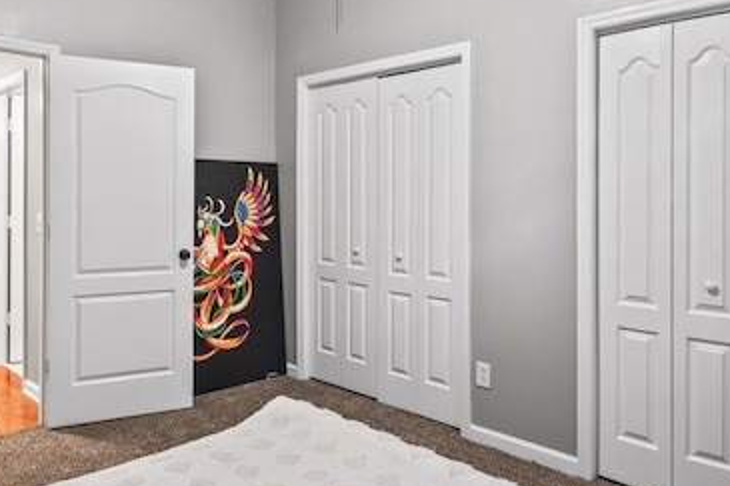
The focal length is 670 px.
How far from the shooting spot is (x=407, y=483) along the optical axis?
1.60 metres

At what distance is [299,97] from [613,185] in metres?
2.05

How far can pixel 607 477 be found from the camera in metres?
3.12

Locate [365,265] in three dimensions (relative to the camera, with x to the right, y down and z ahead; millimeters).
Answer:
(-15, 131, 4073)

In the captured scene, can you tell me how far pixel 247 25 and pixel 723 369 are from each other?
3178mm

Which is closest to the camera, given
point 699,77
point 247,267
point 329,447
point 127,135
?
point 329,447

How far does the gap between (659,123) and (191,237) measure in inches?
93.7

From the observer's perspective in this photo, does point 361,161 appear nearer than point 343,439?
No

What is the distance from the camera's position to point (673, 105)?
2885mm

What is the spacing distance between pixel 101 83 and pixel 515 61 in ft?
6.84

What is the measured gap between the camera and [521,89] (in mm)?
3305

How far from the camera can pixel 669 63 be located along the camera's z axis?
2.88 m

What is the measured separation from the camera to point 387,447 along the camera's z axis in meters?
1.81

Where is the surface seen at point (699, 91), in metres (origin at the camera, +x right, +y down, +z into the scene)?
(1.26, -0.58, 2.82)

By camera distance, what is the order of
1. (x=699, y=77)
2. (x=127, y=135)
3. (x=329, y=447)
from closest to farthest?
(x=329, y=447)
(x=699, y=77)
(x=127, y=135)

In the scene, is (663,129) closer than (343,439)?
No

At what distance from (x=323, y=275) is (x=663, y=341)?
202 centimetres

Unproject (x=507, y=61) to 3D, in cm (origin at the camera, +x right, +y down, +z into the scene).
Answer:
(66, -87, 334)

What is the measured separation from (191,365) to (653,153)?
2561 mm

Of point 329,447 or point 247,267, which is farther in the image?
point 247,267

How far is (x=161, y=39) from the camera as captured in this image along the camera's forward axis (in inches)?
149

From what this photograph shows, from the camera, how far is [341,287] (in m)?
4.22

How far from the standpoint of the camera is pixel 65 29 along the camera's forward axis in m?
3.33
